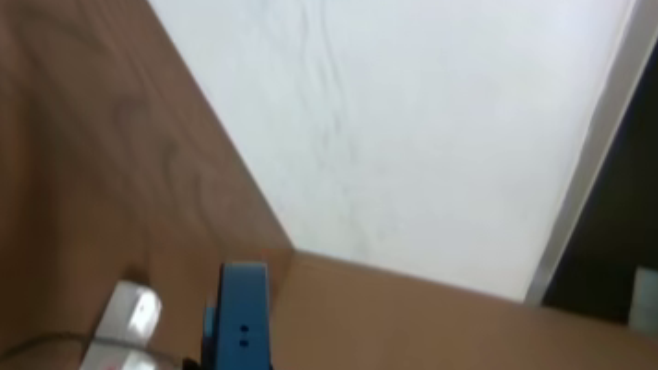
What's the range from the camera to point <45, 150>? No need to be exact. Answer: 42 centimetres
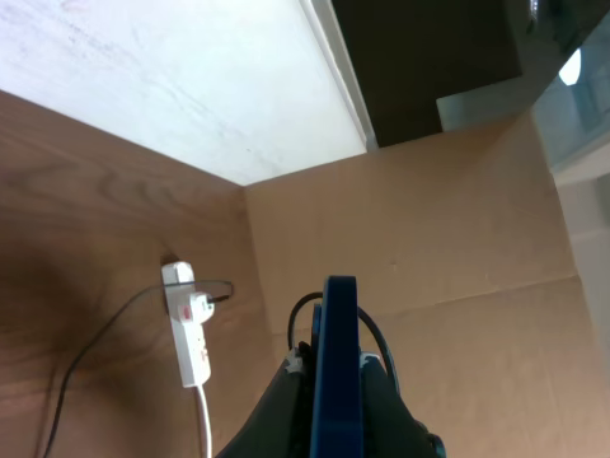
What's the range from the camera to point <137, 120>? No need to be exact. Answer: 64 centimetres
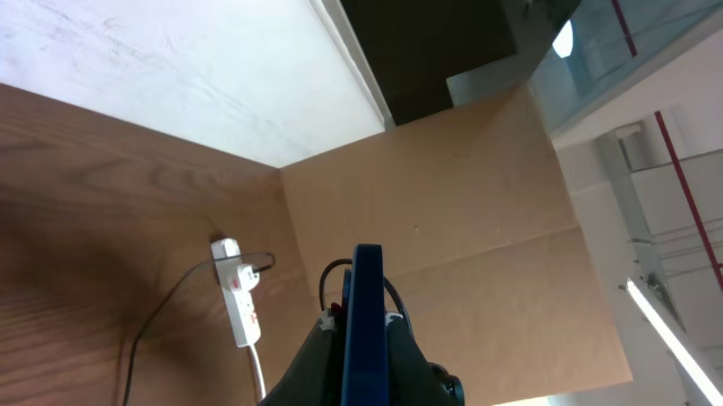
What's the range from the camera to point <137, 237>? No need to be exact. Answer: 54 centimetres
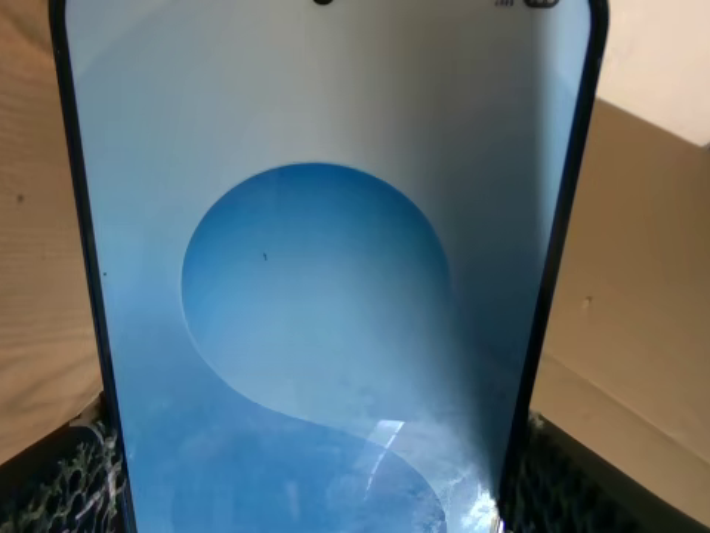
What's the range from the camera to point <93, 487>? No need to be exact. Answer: 9 centimetres
